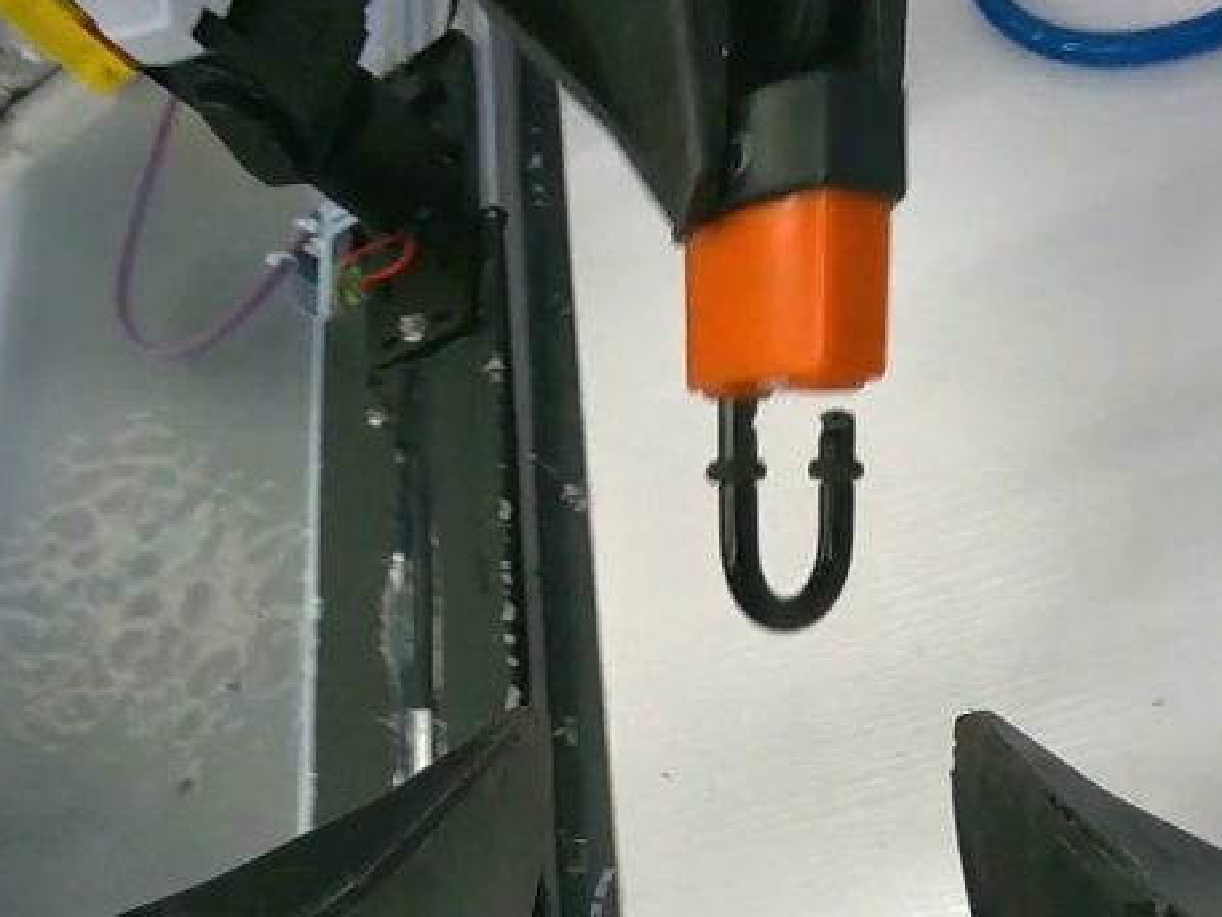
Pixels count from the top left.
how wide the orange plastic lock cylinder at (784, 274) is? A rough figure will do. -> 3 centimeters
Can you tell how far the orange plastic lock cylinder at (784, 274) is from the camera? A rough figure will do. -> 15 centimeters
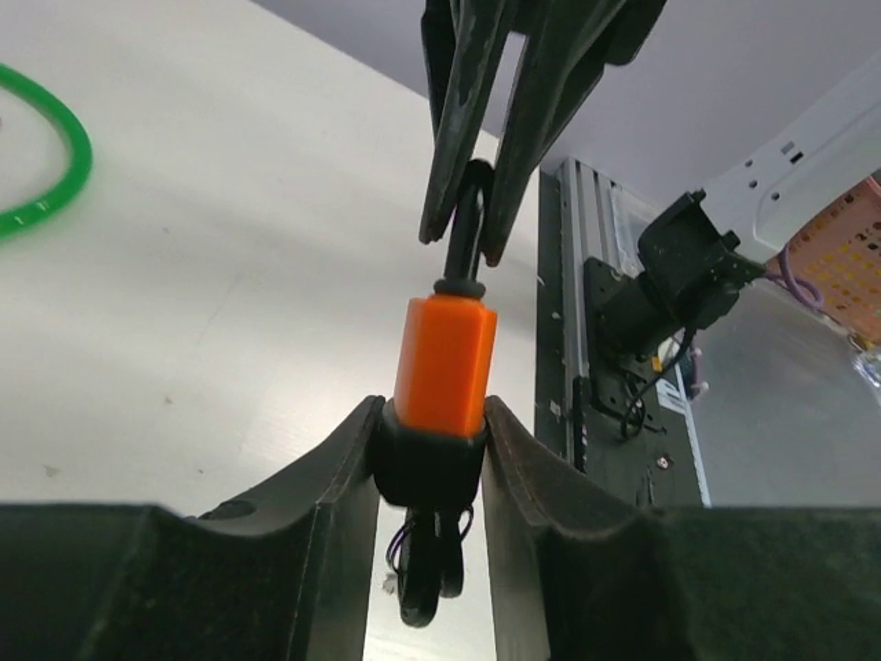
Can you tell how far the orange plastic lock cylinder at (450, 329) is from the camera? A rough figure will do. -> 11 centimeters
